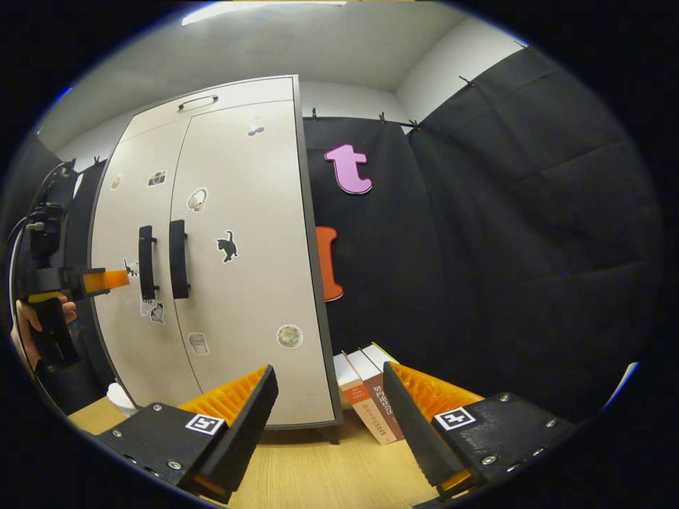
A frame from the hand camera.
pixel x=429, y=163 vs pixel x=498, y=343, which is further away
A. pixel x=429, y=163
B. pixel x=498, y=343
A. pixel x=429, y=163
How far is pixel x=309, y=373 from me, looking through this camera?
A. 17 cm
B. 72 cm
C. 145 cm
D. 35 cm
D. 35 cm
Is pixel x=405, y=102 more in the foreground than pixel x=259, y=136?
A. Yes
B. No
B. No
